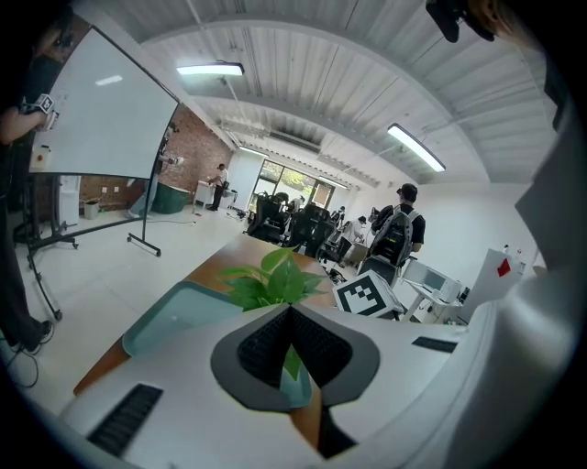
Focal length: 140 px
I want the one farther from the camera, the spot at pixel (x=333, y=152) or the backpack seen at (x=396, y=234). The spot at pixel (x=333, y=152) is the more distant one.
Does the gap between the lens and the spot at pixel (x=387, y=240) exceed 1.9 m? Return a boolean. False
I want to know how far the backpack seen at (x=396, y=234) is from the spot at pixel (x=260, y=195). About 1.90 m.
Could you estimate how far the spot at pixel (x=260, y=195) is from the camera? The spot at pixel (x=260, y=195) sits about 2.16 m away.
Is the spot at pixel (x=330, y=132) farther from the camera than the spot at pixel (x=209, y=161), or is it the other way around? I'd go with the spot at pixel (x=209, y=161).
